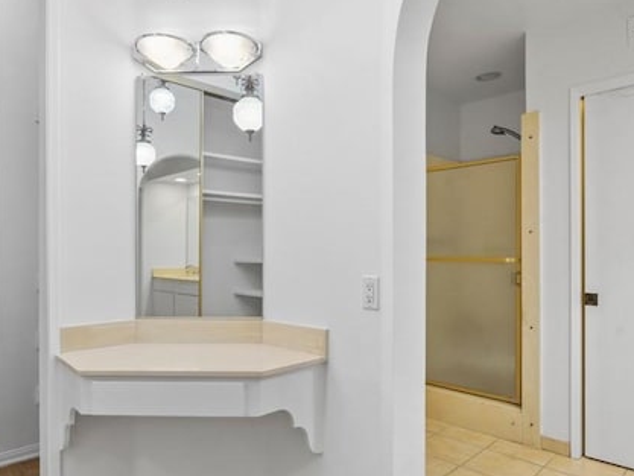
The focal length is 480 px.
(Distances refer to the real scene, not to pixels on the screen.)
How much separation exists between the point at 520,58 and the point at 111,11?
2.82 m

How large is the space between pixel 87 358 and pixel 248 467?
0.88 metres

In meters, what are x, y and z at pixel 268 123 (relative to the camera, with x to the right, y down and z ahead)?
(-0.22, -0.51, 2.20)

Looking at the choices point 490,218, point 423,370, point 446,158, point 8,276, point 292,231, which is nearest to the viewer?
point 423,370

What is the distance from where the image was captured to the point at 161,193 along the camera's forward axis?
7.19 feet

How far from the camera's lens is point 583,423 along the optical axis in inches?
114

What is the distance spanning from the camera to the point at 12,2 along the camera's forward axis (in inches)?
112

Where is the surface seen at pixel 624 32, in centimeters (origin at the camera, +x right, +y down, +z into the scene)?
(172, -114, 284)

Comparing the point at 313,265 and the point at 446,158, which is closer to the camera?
the point at 313,265

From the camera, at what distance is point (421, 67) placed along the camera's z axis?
1757 millimetres

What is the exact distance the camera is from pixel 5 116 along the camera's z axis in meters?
2.79

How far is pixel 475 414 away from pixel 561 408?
0.57 m

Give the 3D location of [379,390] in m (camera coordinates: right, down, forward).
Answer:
(0.22, 0.54, 1.69)

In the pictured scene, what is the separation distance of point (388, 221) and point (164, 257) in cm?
109

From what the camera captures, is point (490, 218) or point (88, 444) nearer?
point (88, 444)

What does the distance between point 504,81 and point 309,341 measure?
312cm

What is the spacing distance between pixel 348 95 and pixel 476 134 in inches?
118

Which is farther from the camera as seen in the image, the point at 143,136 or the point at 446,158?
the point at 446,158

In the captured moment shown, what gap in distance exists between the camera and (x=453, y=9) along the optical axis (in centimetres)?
298

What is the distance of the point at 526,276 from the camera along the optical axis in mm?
3119

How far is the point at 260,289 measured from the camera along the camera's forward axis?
7.13 ft

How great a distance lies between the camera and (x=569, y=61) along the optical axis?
3036mm

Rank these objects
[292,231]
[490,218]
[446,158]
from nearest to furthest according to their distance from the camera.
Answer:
[292,231], [490,218], [446,158]
